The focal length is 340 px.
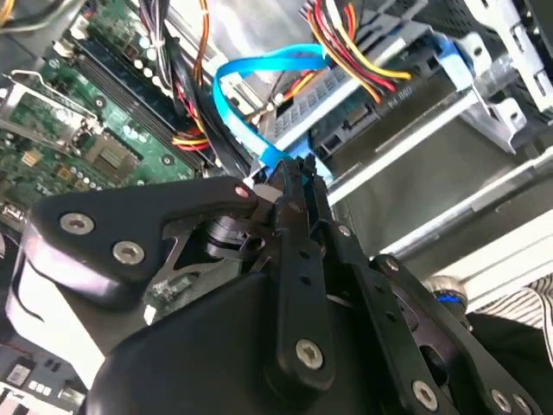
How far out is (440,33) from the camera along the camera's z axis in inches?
5.64

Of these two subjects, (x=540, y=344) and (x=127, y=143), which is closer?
(x=127, y=143)

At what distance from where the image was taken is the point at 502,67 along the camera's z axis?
0.492 feet

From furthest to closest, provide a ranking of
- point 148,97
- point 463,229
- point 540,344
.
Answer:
point 540,344 → point 148,97 → point 463,229

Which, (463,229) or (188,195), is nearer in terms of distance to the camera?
(188,195)

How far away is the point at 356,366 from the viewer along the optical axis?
7.4 cm

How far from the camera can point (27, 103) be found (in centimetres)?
28.8

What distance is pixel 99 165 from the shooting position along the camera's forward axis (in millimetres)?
328

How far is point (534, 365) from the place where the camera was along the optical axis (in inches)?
26.19

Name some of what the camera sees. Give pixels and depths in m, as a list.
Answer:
- disk [345, 109]: 0.169 m

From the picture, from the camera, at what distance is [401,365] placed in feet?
0.229

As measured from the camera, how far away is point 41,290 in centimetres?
6.7

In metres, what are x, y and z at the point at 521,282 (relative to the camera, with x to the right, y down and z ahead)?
(0.309, 0.096, 0.425)

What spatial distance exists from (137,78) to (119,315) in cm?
25.6

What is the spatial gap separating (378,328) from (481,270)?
41.1 centimetres

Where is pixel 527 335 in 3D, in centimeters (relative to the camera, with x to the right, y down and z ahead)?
(50.7, 26.1, 68.0)

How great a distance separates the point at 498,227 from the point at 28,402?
35.3 cm

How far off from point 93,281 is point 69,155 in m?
0.308
